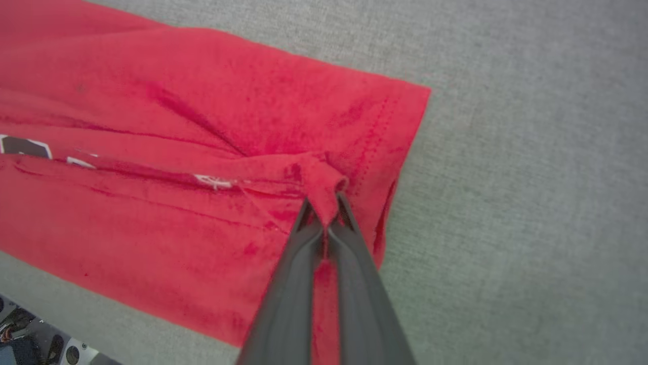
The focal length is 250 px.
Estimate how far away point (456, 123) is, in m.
0.114
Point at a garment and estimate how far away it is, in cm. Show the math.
Location: (178, 128)
Endpoints: (143, 310), (219, 31)
Size in pixels = √((219 − 143)² + (310 − 31)²) = 289 px
Real size ≈ 14.2 cm
Depth = focal length × real size ÷ size in pixels = 250 × 14.2 ÷ 289 = 12.3 cm
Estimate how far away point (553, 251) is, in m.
0.108
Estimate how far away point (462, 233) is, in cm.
11.1
